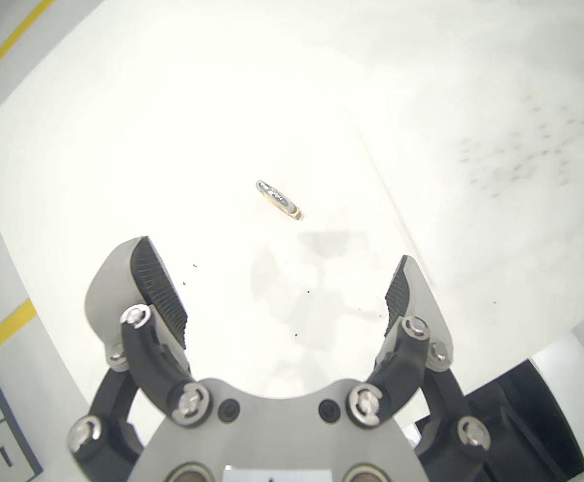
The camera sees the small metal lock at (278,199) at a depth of 21 cm.
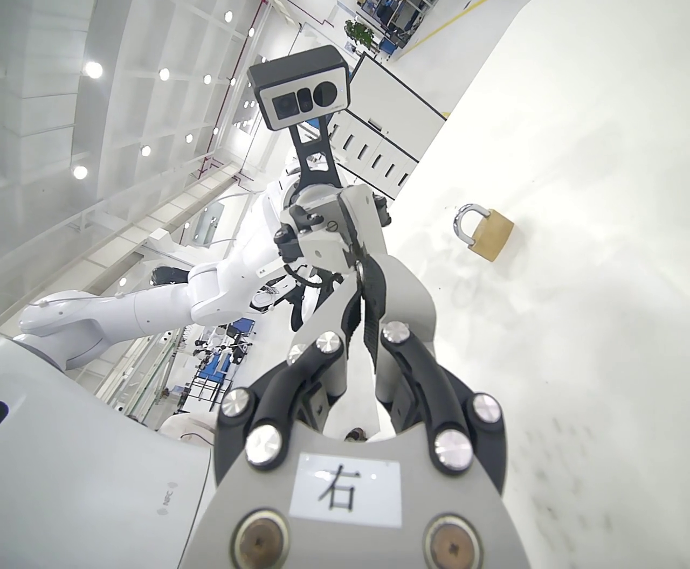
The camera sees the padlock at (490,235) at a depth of 25 cm.
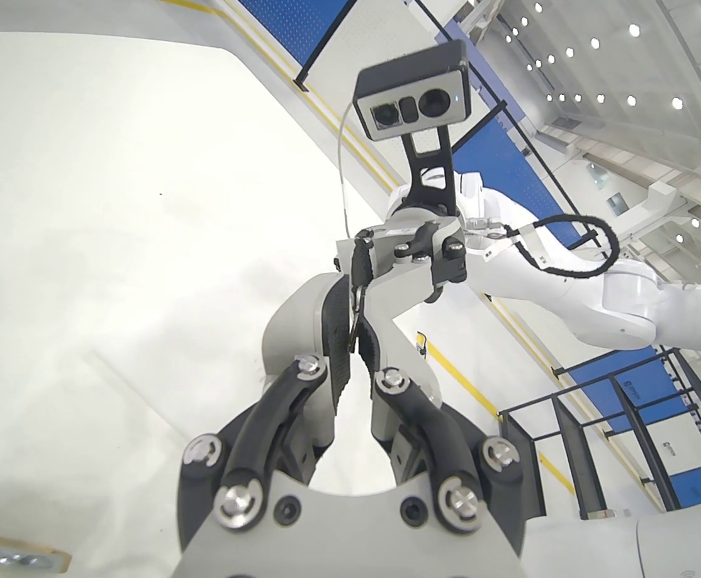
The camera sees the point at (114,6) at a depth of 156 cm.
